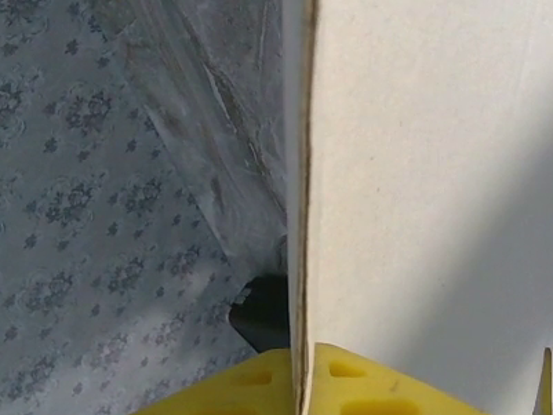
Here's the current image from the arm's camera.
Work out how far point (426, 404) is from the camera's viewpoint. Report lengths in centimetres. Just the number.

7.3

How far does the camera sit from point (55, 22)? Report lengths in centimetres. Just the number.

43.8

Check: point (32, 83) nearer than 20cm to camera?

no

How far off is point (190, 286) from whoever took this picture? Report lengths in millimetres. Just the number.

675

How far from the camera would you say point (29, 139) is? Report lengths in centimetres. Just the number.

45.2

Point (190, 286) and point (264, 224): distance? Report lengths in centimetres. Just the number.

19.0

